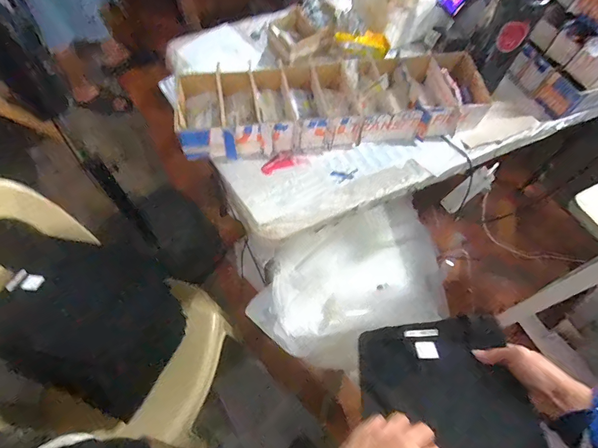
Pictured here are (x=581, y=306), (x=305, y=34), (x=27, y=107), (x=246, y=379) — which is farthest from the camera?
(x=27, y=107)

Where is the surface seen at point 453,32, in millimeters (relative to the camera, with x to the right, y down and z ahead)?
(390, -483, 959)

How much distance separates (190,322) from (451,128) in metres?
0.759

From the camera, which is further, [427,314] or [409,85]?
[427,314]

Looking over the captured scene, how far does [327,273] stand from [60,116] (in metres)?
1.353

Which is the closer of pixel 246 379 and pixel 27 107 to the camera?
pixel 246 379

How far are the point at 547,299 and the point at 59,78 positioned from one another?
2011 millimetres

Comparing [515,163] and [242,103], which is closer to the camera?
[242,103]

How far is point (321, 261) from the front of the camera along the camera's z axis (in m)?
1.108

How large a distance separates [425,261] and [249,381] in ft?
2.348

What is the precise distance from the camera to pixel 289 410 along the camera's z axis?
4.221ft

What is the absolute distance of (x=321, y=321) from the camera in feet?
3.566

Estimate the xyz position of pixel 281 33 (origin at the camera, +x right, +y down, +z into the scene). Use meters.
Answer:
(-0.041, -0.438, 0.874)

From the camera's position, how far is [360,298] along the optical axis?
3.755ft

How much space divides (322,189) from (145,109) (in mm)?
1560

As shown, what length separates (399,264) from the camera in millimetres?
1193

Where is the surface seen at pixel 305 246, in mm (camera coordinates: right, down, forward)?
(20, 65, 1095)

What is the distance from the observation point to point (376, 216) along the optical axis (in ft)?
3.816

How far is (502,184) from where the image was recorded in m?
1.628

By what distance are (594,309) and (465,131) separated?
67.8 cm

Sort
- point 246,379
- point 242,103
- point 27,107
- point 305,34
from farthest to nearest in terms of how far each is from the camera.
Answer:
point 27,107 > point 246,379 > point 305,34 > point 242,103

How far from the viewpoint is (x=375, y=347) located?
596mm

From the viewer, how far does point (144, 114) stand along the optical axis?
1.951 m
